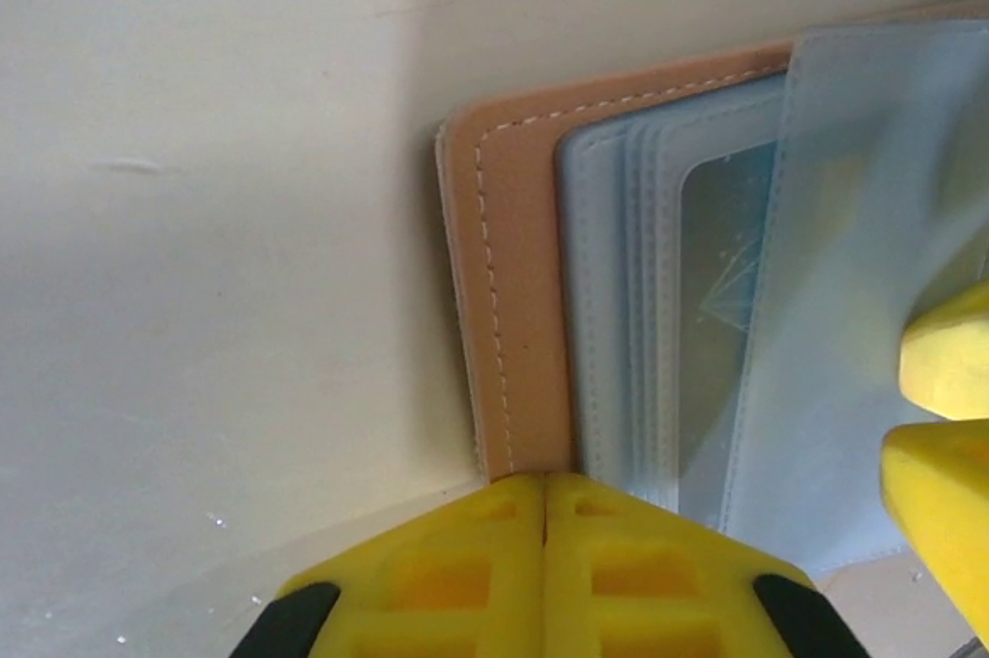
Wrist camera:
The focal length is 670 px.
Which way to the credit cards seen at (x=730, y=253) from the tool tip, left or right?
Right.

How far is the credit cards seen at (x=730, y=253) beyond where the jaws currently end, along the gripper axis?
About 0.006 m.

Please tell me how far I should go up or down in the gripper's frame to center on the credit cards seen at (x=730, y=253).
Up 0.037 m.

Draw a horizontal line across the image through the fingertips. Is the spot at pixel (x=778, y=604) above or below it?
Below.

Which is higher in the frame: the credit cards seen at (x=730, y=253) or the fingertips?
The credit cards seen at (x=730, y=253).

